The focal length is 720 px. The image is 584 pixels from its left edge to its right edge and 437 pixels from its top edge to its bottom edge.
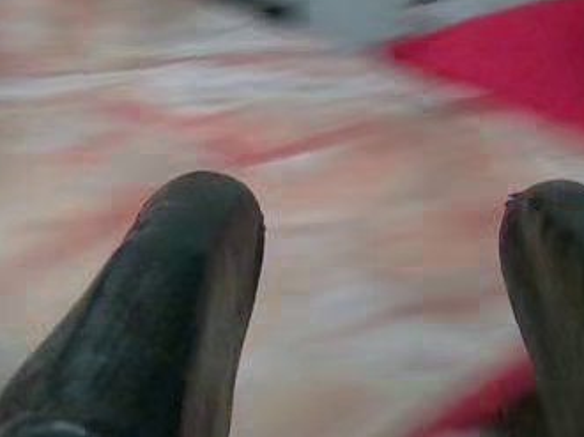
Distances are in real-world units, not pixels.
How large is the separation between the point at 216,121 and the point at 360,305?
18.5cm

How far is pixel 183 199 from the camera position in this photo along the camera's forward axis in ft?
0.275

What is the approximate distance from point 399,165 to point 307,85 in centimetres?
13.3

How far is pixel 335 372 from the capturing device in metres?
0.220

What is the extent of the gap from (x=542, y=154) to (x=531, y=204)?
0.995 feet

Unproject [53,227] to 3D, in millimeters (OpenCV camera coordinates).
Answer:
(-95, 4, 299)

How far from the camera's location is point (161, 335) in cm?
6.1

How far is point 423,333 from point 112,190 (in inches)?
6.33

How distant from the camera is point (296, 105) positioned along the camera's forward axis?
0.425m

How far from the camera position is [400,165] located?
0.349 metres

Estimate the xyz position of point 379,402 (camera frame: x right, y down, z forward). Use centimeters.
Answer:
(2.7, 5.6, 21.3)

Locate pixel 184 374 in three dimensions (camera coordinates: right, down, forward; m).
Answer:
(-0.009, 0.013, 0.061)

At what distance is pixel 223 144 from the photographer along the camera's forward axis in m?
0.370

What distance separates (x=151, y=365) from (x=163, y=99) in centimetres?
38.1

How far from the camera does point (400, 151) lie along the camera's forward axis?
36.4 cm

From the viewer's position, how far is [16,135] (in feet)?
1.250

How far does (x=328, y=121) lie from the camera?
0.402 m
